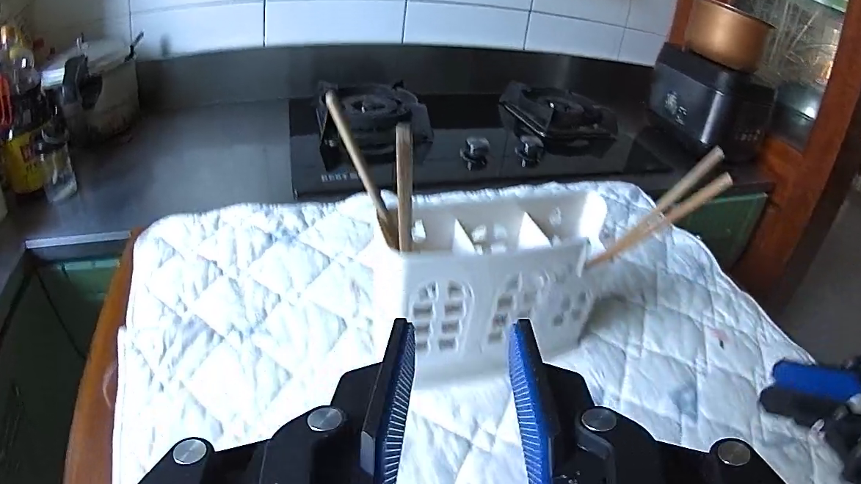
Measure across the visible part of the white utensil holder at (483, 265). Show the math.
Real size ≈ 14.3 cm
Opposite edges: (485, 199), (495, 370)
Size in pixels = √((495 - 485)² + (370 - 199)²) = 171 px
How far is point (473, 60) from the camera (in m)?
1.076
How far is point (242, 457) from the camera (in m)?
0.071
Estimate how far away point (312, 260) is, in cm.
47.4
